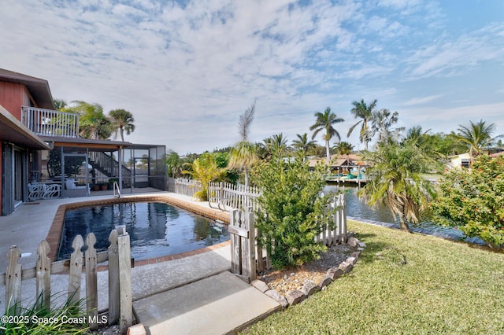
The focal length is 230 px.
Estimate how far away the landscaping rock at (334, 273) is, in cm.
317.6
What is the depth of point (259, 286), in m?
2.923
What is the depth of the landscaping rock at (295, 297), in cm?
265.2
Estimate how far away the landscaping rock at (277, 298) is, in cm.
266.6
